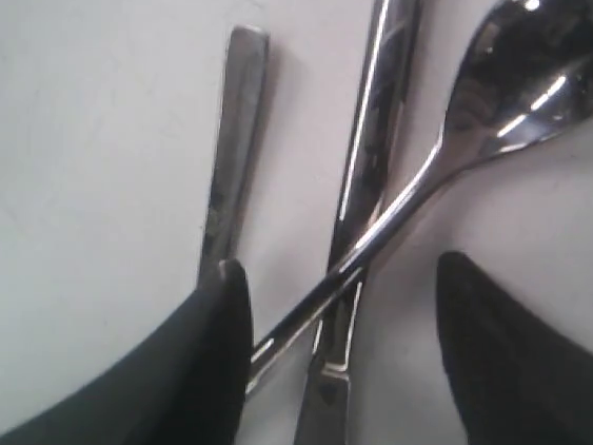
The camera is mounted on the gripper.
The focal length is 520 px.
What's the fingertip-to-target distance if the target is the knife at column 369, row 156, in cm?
4.1 centimeters
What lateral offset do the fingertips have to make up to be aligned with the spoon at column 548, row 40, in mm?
Right: 46 millimeters
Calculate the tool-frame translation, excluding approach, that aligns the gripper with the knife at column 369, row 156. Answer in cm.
Right: 0.9 centimeters, then up: 3.5 centimeters
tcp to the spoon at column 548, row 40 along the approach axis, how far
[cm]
1.3 centimeters
